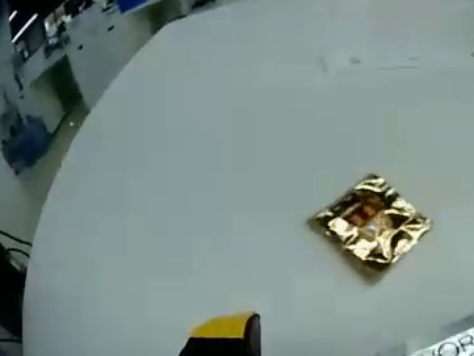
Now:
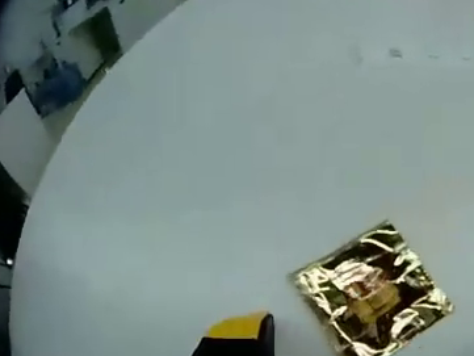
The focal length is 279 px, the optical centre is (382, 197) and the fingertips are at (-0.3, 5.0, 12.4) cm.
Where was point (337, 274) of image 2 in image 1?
[343, 211]
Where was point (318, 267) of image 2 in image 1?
[327, 211]
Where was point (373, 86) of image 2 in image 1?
[343, 87]
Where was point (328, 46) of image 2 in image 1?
[298, 61]
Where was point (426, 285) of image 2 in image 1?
[409, 212]
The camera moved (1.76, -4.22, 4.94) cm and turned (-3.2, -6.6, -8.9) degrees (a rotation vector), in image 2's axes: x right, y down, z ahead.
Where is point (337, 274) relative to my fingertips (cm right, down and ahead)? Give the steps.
In image 1: (343, 211)
Lens distortion: small
Corrected for the turn = (343, 211) rotated by (3.2, 6.6, 8.9) degrees = (375, 192)
Parallax in y = 192 - 274 = -82 px
Pixels from centre = 192 - 197 = -5 px
Depth = (focal length * move down - pixels from centre * move ahead) / parallax = (279 * (-4.22) - (-5) * 4.94) / (-82) = (-1177.38 - (-24.7)) / (-82) = -1152.68 / (-82) = 14.1 cm
Right of the camera = (x - centre x) * depth / focal length = (337 - 382) * 14.1 / 279 = -2.3 cm
Down from the camera = (y - centre y) * depth / focal length = (274 - 197) * 14.1 / 279 = 3.9 cm
Offset = (right, down, depth) - fingertips = (-2.3, 3.9, 14.1) - (-0.3, 5.0, 12.4) = (-2.0, -1.1, 1.7) cm
If I closed now, would that point be between the fingertips? no
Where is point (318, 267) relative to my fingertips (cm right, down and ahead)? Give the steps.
In image 1: (327, 211)
Lens distortion: small
Corrected for the turn = (327, 211) rotated by (3.2, 6.6, 8.9) degrees = (359, 189)
Parallax in y = 189 - 267 = -78 px
Pixels from centre = 189 - 197 = -8 px
Depth = (focal length * move down - pixels from centre * move ahead) / parallax = (279 * (-4.22) - (-8) * 4.94) / (-78) = (-1177.38 - (-39.52)) / (-78) = -1137.86 / (-78) = 14.6 cm
Right of the camera ~ -3.5 cm
Down from the camera ~ 3.8 cm
Offset = (right, down, depth) - fingertips = (-3.5, 3.8, 14.6) - (-0.3, 5.0, 12.4) = (-3.2, -1.2, 2.2) cm
If I closed now, would that point be between the fingertips? no
